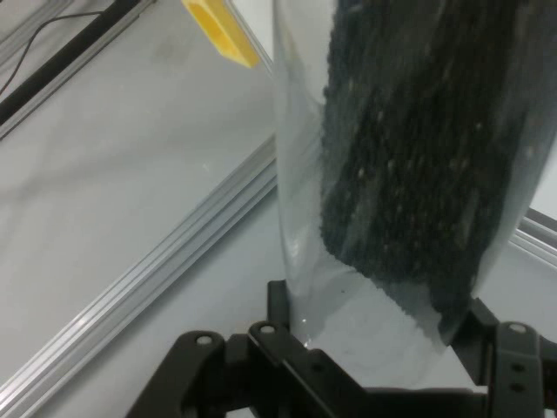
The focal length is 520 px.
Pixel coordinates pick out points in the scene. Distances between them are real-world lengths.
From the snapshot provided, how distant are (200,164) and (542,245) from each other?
708 mm

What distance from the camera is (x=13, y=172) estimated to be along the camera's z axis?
1.39m

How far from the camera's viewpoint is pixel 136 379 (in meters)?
0.86

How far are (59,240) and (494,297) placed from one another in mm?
888

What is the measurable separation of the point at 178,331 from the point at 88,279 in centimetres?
26.9

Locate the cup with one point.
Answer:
(409, 157)

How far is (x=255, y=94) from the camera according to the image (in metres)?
1.18

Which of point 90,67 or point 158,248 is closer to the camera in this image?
point 158,248

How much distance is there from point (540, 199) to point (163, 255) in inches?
25.70

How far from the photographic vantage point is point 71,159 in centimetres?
132.3

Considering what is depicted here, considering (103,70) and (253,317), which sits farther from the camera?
(103,70)

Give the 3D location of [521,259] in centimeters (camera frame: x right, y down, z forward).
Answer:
(30.2, 6.4, 66.1)

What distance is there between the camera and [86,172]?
1262 mm

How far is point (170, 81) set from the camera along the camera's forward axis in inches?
53.65

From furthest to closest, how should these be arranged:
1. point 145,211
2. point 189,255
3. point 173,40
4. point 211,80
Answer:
point 173,40 > point 211,80 > point 145,211 > point 189,255

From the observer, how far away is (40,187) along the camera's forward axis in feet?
4.26

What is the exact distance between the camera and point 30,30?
1513mm

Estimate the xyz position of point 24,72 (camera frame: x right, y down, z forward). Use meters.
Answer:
(-0.699, -0.374, 1.462)
